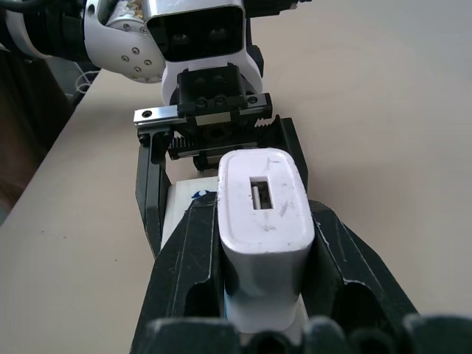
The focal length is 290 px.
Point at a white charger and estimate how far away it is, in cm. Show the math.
Position in the image: (264, 215)
Edge pixels: (222, 243), (313, 236)
Apparent size = sqrt((313 - 222)**2 + (243 - 236)**2) = 91 px
True size ~ 2.1 cm
Distance = focal length * true size / apparent size = 290 * 2.1 / 91 = 6.7 cm
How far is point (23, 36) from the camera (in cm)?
22.8
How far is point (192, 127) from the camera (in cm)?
15.6
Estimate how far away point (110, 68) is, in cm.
23.8
